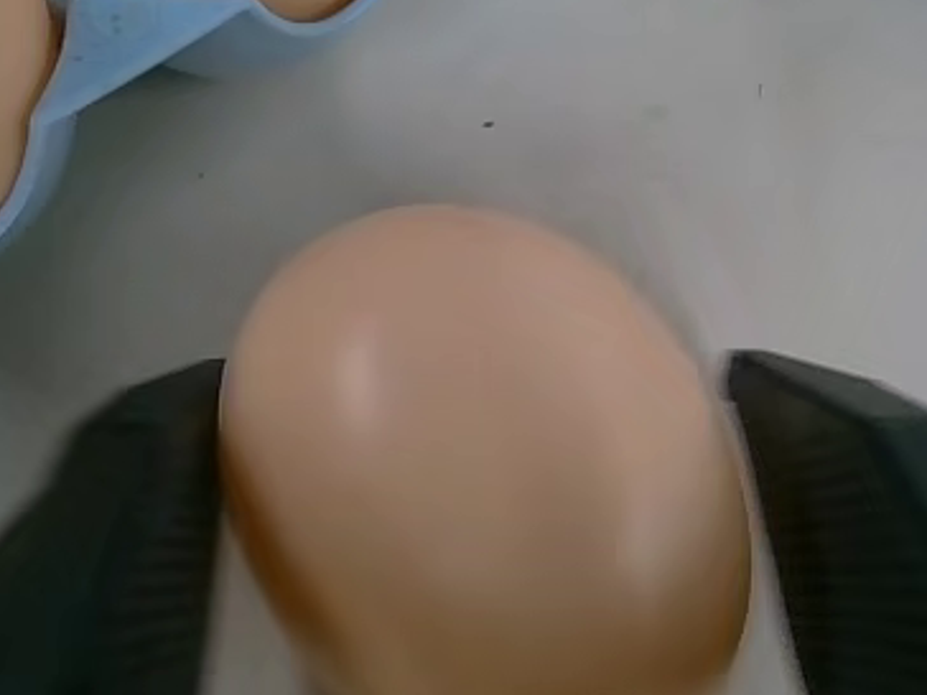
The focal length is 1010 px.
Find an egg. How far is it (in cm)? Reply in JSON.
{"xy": [485, 479], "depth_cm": 7.5}
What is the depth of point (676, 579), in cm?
7.7
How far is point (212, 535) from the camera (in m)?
0.081
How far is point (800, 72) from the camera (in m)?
0.130
